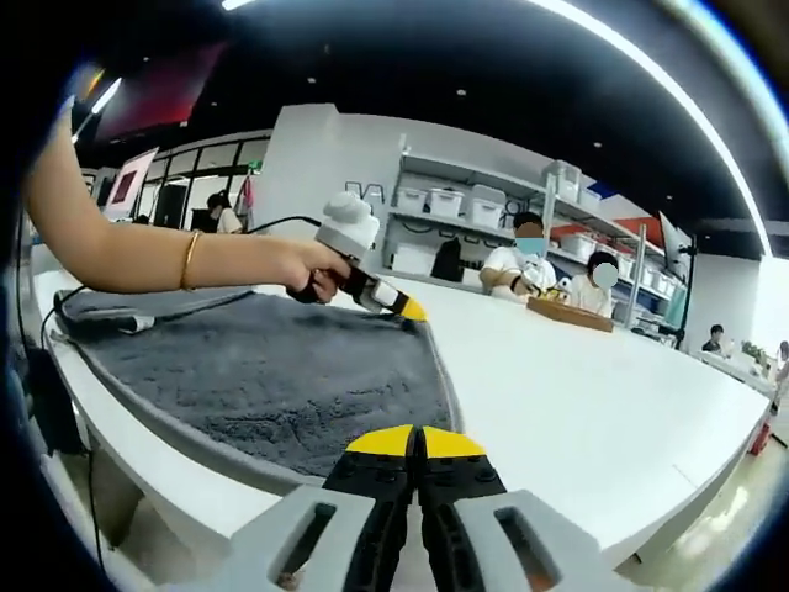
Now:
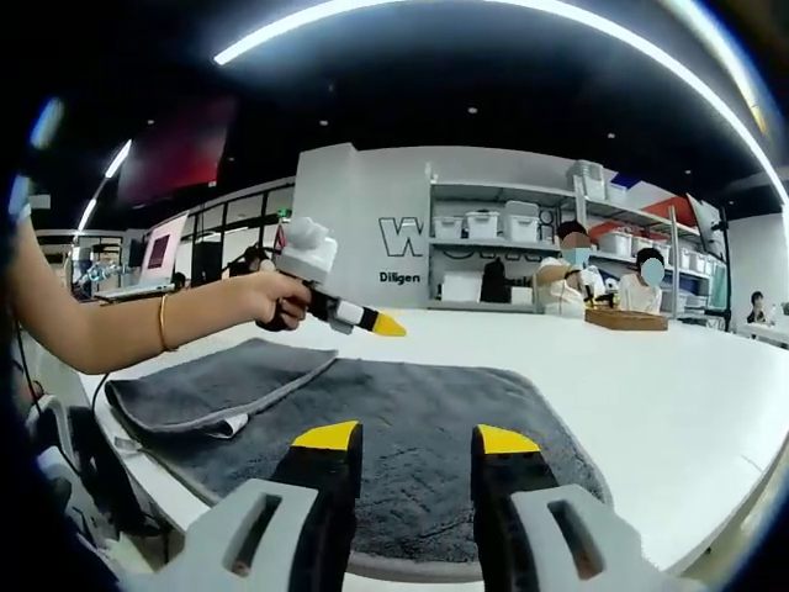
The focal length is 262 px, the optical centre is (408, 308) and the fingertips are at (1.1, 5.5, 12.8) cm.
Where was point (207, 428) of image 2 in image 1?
[119, 321]
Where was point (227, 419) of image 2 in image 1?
[135, 317]
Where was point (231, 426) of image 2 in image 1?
[137, 323]
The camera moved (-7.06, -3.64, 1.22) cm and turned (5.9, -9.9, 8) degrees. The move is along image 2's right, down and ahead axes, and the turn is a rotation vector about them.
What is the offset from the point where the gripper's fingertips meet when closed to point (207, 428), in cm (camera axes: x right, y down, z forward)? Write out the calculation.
Match in image 1: (119, 321)
Lens distortion: too large to triangulate
Depth by eye ≈ 16.5 cm
Right of the camera ≈ -18.0 cm
Down from the camera ≈ 10.8 cm
From the fingertips = (right, down, depth) − fingertips = (-18.0, 10.8, 16.5) − (1.1, 5.5, 12.8) = (-19.1, 5.3, 3.7) cm
Between the fingers? no
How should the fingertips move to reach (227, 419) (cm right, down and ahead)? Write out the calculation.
Match in image 1: (135, 317)
Lens distortion: too large to triangulate
Depth by eye ≈ 17.0 cm
Right of the camera ≈ -15.5 cm
Down from the camera ≈ 9.6 cm
From the fingertips = (right, down, depth) − fingertips = (-15.5, 9.6, 17.0) − (1.1, 5.5, 12.8) = (-16.6, 4.1, 4.2) cm
Between the fingers? no
